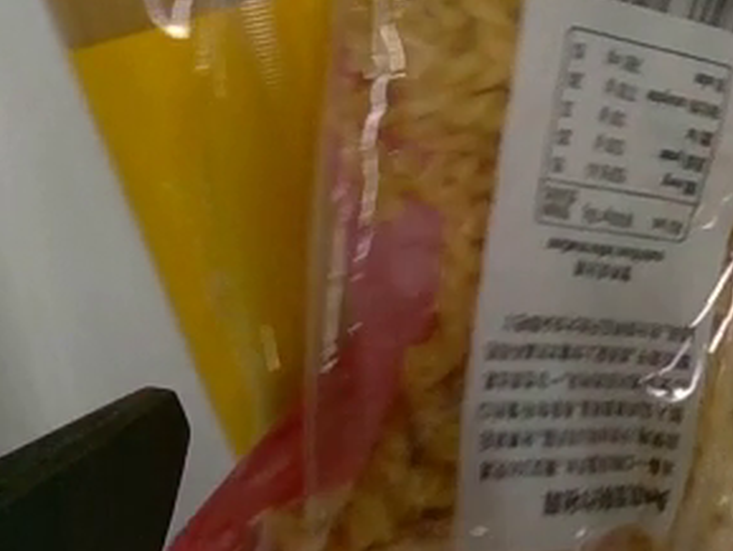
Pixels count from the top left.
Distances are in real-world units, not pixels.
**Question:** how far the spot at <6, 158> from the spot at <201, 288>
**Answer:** Around 4.8cm.

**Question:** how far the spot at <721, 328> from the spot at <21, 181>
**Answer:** Around 14.0cm.

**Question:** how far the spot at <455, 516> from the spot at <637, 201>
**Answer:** Around 5.7cm.

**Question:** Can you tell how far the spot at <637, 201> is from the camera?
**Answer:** Around 15.3cm.

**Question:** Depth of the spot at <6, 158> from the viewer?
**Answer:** Around 20.8cm.

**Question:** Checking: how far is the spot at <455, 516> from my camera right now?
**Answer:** Around 15.6cm.

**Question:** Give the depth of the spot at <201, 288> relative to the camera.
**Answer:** Around 20.0cm.

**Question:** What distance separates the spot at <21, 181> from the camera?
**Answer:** Around 21.0cm.

